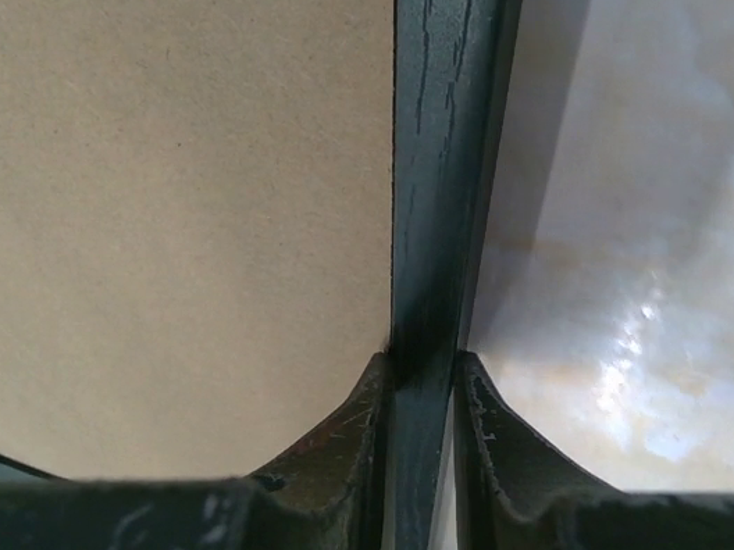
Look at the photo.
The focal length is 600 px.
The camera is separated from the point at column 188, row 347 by 193 mm.
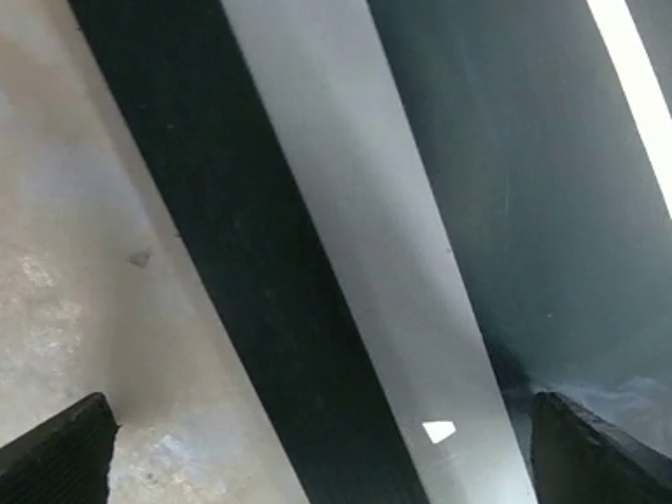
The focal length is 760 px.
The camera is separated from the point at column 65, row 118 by 134 mm.
